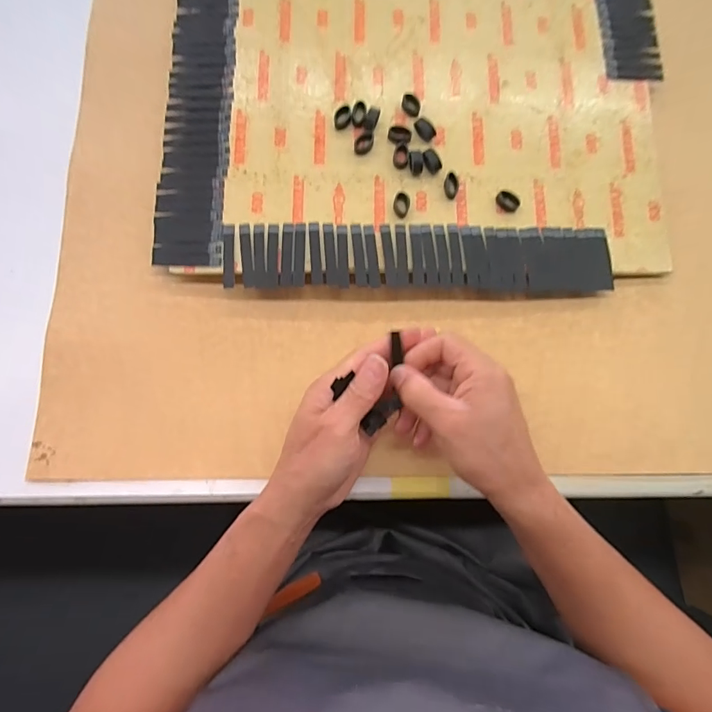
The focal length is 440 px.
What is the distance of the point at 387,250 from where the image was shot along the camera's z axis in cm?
37.9

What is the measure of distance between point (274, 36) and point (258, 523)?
43.7 cm

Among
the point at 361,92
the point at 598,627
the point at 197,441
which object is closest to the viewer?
the point at 598,627

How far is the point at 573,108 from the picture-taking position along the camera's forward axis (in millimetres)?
419

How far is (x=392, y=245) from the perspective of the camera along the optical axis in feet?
1.249

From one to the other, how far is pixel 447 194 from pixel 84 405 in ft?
1.179

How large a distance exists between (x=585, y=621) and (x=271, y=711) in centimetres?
20.8

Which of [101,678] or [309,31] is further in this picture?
[309,31]

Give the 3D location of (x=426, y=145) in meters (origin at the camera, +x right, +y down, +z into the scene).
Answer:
(0.063, -0.189, 0.395)

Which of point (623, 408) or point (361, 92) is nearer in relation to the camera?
point (623, 408)

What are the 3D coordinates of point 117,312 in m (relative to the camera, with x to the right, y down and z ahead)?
(-0.206, -0.038, 0.382)

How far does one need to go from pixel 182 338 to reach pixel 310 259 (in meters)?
0.130

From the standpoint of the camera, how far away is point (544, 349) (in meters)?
0.384

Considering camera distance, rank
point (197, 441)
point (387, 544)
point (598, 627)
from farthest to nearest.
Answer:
point (387, 544) → point (197, 441) → point (598, 627)

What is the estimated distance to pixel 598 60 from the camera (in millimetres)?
430

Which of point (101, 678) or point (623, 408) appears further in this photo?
point (623, 408)

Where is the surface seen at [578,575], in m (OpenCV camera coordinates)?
(0.141, 0.139, 0.280)

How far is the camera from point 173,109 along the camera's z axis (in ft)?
1.319

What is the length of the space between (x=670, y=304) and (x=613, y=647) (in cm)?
28.3

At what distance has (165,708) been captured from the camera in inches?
11.47

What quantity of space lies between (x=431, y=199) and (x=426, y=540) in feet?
1.154

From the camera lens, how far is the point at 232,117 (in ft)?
1.322

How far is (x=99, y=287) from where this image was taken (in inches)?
15.12
